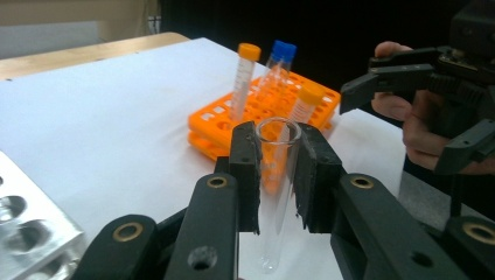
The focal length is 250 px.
Query: What gripper opening do I need for the orange cap at (x=309, y=95)? Answer in centimeters. Round it.
Result: About 2 centimeters.
Query: which one is more distant the orange rack or the orange cap at (x=309, y=95)
Result: The orange rack.
Query: distance from camera to the test tube at (x=248, y=50)? Answer in centimeters. Round it.
Result: About 25 centimeters.
